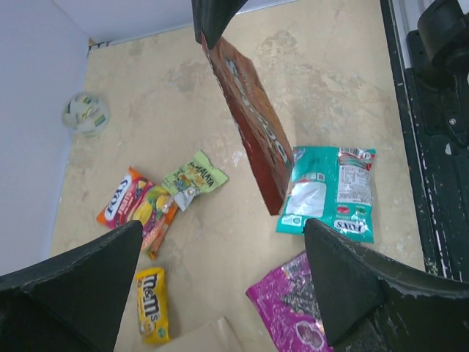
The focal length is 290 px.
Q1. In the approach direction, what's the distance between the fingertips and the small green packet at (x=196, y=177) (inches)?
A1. 10.9 in.

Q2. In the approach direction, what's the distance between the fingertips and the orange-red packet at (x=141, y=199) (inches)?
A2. 9.7 in.

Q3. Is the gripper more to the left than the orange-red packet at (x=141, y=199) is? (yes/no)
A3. No.

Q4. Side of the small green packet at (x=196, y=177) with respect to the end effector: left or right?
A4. Left.

